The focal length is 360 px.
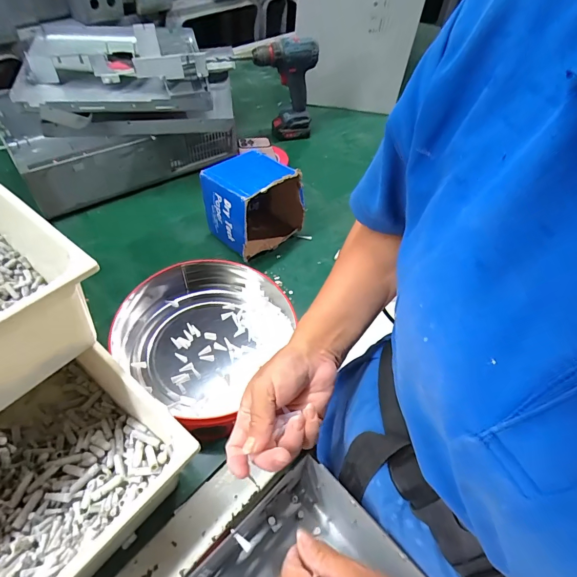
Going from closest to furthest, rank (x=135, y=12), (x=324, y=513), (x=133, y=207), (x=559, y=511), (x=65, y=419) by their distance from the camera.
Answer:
1. (x=559, y=511)
2. (x=324, y=513)
3. (x=65, y=419)
4. (x=133, y=207)
5. (x=135, y=12)

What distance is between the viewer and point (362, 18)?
2.998 ft

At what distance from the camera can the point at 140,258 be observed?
0.647 meters

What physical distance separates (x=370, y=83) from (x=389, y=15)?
0.184 m

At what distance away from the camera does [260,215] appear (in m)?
0.703

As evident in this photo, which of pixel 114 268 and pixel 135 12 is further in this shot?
pixel 135 12

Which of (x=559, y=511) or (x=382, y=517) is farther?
(x=382, y=517)

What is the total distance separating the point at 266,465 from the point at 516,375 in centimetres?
19.2

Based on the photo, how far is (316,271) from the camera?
64.0cm

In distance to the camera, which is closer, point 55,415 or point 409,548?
point 409,548

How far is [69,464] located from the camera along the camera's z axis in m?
0.384

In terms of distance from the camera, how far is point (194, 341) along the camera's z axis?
1.732 feet

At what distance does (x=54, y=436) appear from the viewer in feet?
1.389

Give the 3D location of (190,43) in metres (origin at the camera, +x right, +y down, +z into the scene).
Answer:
(-0.213, -0.532, 0.780)

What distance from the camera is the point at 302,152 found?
89.3cm

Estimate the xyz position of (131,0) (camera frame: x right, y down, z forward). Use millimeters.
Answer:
(-384, -707, 881)

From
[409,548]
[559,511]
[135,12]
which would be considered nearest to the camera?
[559,511]

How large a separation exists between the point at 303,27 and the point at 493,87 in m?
1.009

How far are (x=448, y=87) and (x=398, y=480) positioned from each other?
0.269 metres

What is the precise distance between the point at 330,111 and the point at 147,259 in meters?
0.669

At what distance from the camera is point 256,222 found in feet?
2.288

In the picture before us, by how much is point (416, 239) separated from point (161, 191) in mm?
643

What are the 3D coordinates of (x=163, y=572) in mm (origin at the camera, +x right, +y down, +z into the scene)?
(-122, 277, 350)
